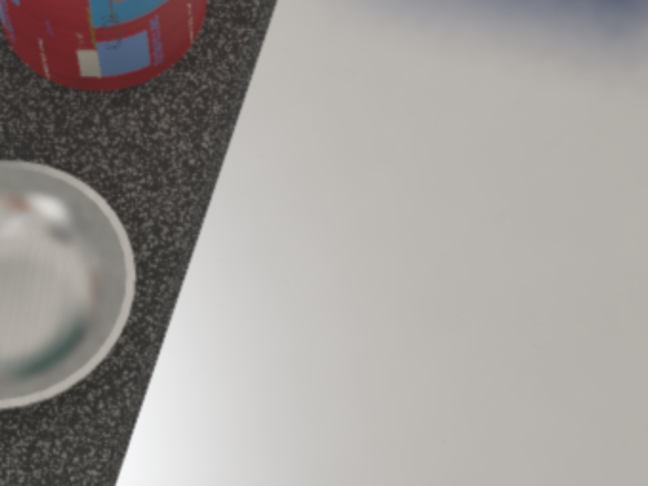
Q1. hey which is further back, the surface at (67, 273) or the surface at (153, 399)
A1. surface at (153, 399)

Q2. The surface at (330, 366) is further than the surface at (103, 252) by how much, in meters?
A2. 0.968

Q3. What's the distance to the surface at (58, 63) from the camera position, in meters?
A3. 0.787

